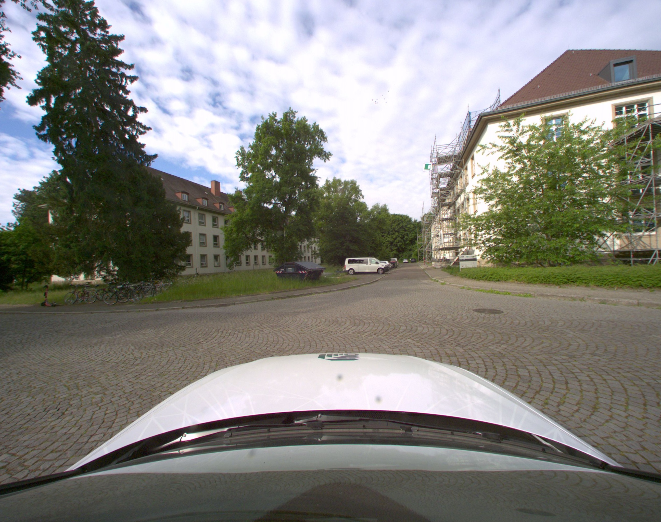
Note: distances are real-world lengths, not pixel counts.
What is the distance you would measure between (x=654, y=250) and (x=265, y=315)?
24498 mm

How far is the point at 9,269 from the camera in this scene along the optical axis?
2273 centimetres

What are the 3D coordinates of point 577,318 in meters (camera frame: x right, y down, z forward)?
(5.32, 1.28, 5.43)

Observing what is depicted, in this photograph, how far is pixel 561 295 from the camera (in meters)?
8.69

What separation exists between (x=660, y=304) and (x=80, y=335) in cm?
1571

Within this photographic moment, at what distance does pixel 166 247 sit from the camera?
1072 inches

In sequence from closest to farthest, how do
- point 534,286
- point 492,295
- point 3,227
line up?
point 492,295 < point 534,286 < point 3,227

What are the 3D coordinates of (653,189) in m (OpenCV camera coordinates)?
(17.66, -3.86, 13.73)

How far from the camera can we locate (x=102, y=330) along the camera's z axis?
6.62 meters

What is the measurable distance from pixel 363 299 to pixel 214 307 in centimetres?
686

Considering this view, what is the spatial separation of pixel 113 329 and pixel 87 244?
17.9 m

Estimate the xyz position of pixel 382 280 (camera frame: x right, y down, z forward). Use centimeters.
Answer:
(370, 162, 1942)

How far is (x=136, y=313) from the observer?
1049 centimetres

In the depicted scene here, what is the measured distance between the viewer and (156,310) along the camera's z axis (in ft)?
35.5

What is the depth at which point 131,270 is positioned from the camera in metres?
20.0

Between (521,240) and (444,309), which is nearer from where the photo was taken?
(444,309)

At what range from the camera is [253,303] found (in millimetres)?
11071

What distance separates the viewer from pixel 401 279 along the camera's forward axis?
1856 cm

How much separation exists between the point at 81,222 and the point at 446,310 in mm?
26121

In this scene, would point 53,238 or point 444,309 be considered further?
point 53,238

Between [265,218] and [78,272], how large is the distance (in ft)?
63.5

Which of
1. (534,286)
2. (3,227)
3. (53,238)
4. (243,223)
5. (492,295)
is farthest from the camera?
(243,223)
